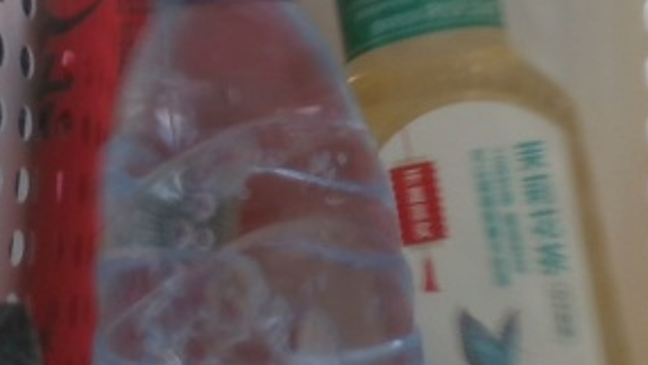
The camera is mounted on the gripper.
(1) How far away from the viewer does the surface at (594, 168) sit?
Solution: roughly 0.284 m
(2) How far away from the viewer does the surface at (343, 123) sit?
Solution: roughly 0.196 m
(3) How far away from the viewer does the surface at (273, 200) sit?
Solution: roughly 0.185 m
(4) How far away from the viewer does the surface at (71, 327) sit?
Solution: roughly 0.235 m
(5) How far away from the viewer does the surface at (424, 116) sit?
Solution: roughly 0.226 m
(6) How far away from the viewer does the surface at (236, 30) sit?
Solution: roughly 0.196 m
